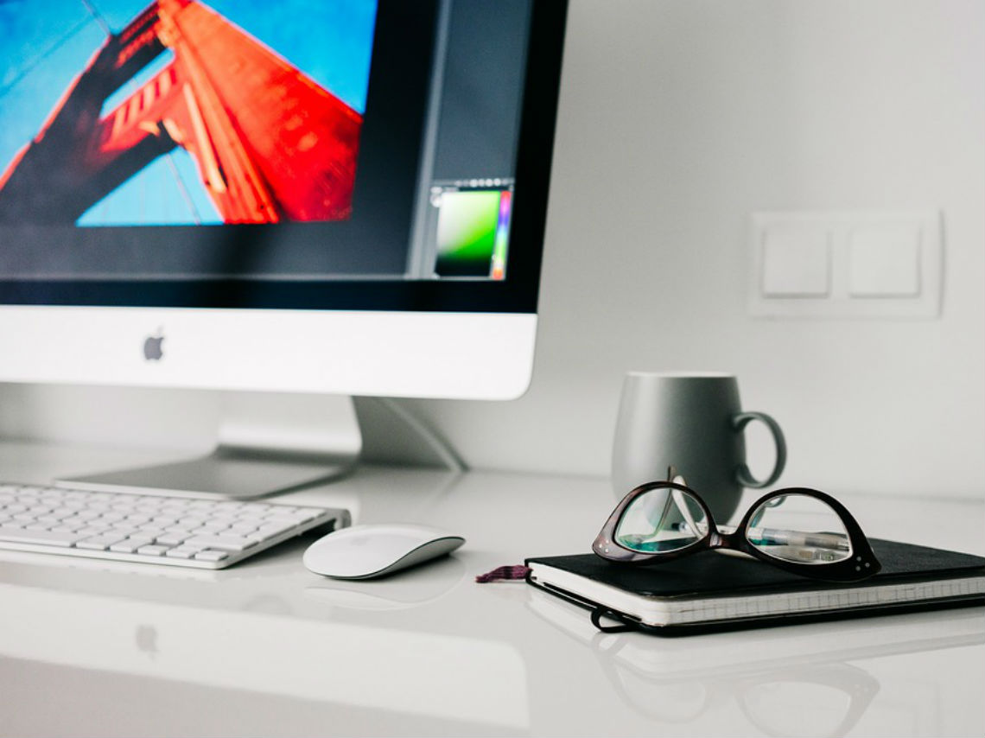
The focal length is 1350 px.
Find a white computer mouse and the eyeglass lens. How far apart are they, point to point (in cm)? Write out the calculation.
White computer mouse: at (378, 549), depth ≈ 74.0 cm
Eyeglass lens: at (799, 530), depth ≈ 67.3 cm
Gap in the image plane ≈ 21.7 cm
Depth gap = 74.0 − 67.3 = 6.7 cm
Total distance = √(gap in the image plane² + depth gap²) = √(21.7² + 6.7²) = 22.7 cm
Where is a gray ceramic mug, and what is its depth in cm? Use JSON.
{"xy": [689, 436], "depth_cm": 88.1}
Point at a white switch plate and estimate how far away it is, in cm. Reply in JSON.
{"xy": [849, 267], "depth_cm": 107.2}
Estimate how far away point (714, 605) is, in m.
0.644
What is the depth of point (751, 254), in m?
1.102
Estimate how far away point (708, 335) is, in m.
1.114
